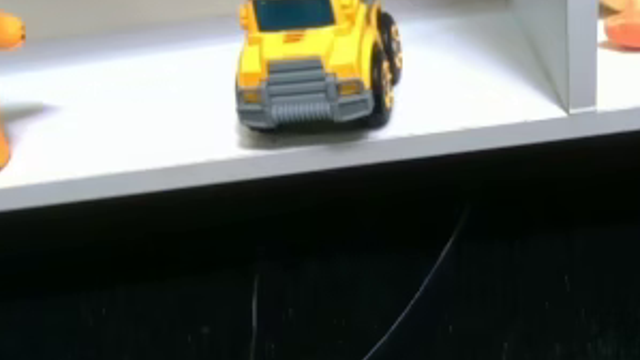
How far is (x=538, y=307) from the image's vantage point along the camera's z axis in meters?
0.316

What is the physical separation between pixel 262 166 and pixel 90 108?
0.121 metres

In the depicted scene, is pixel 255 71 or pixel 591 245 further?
pixel 591 245

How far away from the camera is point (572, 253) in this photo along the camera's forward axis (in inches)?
13.59

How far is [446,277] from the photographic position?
0.350 metres

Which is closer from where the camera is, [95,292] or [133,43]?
[95,292]

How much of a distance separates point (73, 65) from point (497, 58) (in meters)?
0.251

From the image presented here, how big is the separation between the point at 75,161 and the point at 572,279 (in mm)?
236

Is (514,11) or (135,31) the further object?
(135,31)

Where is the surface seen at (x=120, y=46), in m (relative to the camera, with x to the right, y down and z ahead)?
(-0.118, -0.081, 0.455)

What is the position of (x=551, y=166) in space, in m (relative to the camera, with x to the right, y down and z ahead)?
(0.145, -0.009, 0.420)

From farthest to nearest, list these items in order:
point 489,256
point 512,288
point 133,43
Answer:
point 133,43, point 489,256, point 512,288

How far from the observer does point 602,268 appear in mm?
330

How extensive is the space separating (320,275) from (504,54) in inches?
5.91

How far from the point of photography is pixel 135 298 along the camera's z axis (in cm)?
38.9

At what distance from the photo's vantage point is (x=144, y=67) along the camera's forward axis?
41.7cm

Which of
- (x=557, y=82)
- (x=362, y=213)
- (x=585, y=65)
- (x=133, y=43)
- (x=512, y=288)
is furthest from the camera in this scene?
(x=133, y=43)

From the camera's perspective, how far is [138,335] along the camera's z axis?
36.1cm

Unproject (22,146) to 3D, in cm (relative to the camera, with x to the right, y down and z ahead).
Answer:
(-13.6, -1.5, 35.1)

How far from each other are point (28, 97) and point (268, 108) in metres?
0.180

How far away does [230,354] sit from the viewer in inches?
13.15

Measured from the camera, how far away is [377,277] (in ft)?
1.186

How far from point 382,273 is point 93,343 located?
14.8 cm
